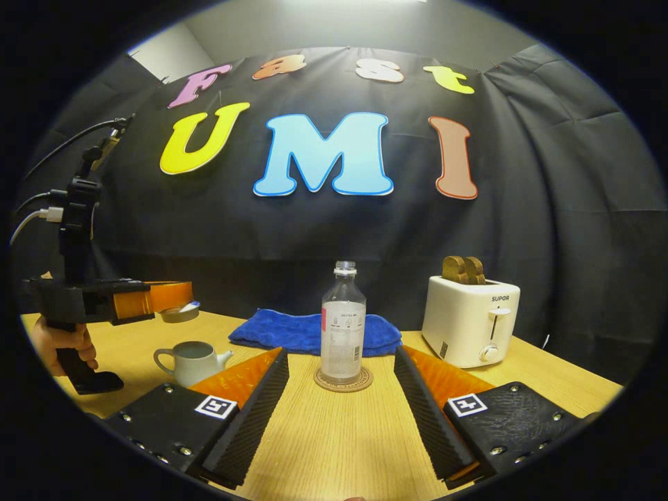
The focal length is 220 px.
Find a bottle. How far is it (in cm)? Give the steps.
Pixel: (343, 305)
Opposite edges: (321, 322), (363, 322)
Span in the image = 363 - 321 = 42 px
Real span ≈ 5.4 cm
Depth = focal length * real span / span in the image = 220 * 5.4 / 42 = 28.3 cm
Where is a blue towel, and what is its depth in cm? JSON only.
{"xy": [275, 329], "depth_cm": 42.8}
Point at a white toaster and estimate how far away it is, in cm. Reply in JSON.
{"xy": [470, 310], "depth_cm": 28.0}
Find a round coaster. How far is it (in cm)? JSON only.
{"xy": [364, 380], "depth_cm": 28.8}
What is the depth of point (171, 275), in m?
0.530
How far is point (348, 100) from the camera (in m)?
0.517
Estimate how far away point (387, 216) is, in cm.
51.7
